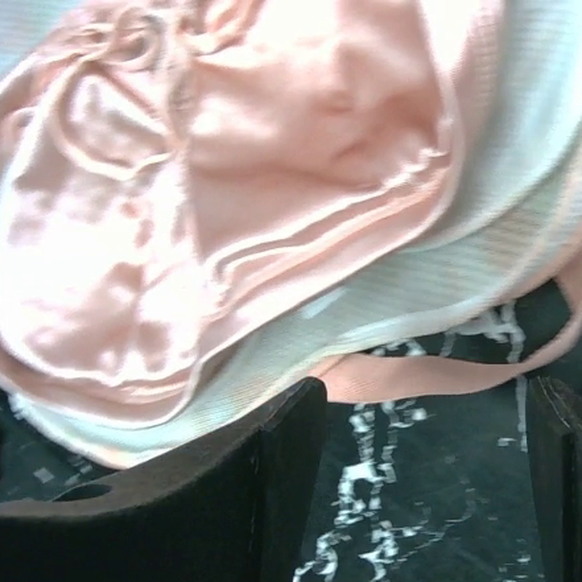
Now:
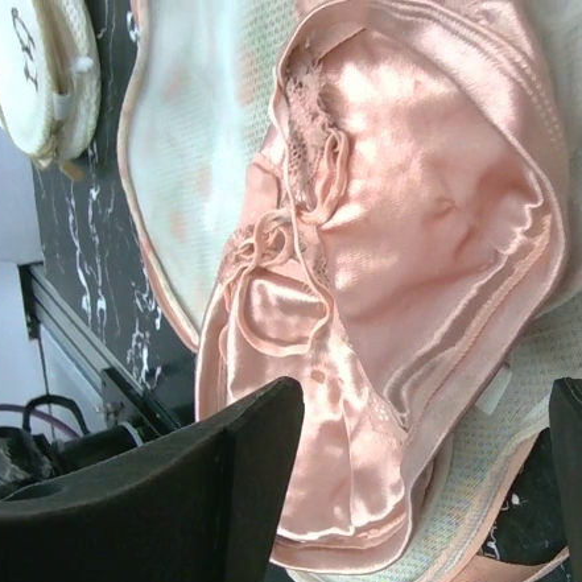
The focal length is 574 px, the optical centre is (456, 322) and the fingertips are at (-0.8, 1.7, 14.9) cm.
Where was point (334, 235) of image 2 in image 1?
[211, 73]
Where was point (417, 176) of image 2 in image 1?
[326, 59]
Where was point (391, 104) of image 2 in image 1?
out of view
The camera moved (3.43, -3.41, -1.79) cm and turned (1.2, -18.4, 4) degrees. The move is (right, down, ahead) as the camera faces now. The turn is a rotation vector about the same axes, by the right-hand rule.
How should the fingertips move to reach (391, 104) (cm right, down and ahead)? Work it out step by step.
Same point in image 1: out of view, so can't triangulate
Depth ≈ 19.0 cm
Right of the camera = (x − centre x) × depth ÷ focal length = (391 − 456) × 19.0 ÷ 574 = -2.2 cm
Down from the camera = (y − centre y) × depth ÷ focal length = (104 − 322) × 19.0 ÷ 574 = -7.2 cm
Offset = (right, down, depth) − fingertips = (-2.2, -7.2, 19.0) − (-0.8, 1.7, 14.9) = (-1.4, -8.9, 4.1) cm
Between the fingers? no
